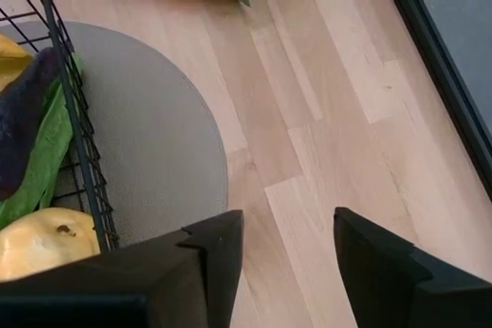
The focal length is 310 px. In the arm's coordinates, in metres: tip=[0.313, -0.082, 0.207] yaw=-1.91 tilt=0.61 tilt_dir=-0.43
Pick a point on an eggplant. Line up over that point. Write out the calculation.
Eggplant: pixel (7, 135)
Spot straight below the gripper: (252, 240)
Error right in the image ≈ -0.171 m
Error up in the image ≈ 0.063 m
Image right, in the arm's axes = (cos(yaw), sin(yaw)) = (cos(-1.91), sin(-1.91)) = (-0.333, -0.943)
Image up, in the arm's axes = (-sin(yaw), cos(yaw)) = (0.943, -0.333)
Move = error right × image right + error up × image up = -0.171 × (-0.333, -0.943) + 0.063 × (0.943, -0.333) = (0.116, 0.140) m
Target = tip + move = (0.313, -0.082) + (0.116, 0.140) = (0.429, 0.058) m
Distance to move = √(0.116² + 0.140²) = 0.182 m
Lined up to begin with (within 0.02 m)? 0.182 ≥ 0.02, so no
